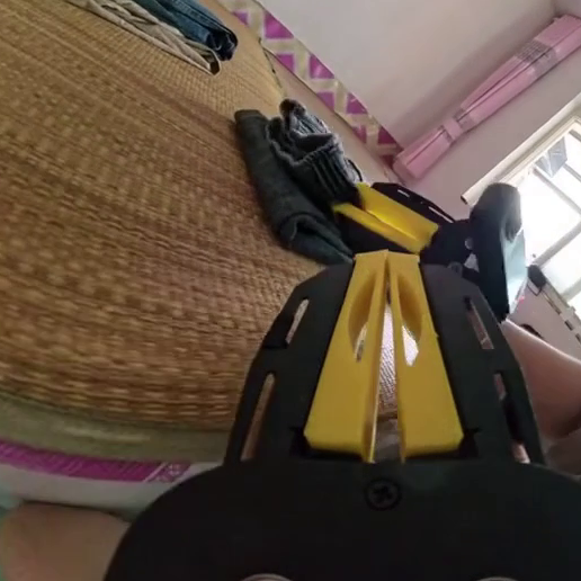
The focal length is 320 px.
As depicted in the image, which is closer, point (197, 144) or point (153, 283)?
point (153, 283)

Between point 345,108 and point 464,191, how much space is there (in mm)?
1006

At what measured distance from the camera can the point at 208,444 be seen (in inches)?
5.43

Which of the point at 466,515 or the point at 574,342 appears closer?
the point at 466,515

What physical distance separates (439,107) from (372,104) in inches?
22.85

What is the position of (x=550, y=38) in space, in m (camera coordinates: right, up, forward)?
(1.765, 1.864, 1.275)

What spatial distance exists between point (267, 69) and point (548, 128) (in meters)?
1.897

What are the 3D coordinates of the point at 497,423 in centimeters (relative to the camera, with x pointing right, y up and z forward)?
(4.3, -3.1, 5.6)

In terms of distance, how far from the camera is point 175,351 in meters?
0.152

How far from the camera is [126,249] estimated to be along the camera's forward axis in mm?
170

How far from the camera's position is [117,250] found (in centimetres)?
16.5

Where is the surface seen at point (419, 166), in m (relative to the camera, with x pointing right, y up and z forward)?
(0.898, 0.900, 2.029)

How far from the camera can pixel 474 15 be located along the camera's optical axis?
1363 millimetres

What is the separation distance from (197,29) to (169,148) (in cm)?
31.0

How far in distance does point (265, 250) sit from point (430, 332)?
201 millimetres

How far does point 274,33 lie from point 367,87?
73.5 centimetres

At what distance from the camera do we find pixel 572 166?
4.556 feet

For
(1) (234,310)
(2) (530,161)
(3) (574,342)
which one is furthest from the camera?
(2) (530,161)

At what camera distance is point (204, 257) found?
0.693 feet

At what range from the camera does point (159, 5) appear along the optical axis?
1.092 ft

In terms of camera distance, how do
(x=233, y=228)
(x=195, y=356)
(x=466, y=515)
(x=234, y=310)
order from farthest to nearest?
(x=233, y=228) > (x=234, y=310) > (x=195, y=356) > (x=466, y=515)

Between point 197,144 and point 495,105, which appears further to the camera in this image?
point 495,105

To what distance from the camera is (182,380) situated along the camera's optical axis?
0.473ft
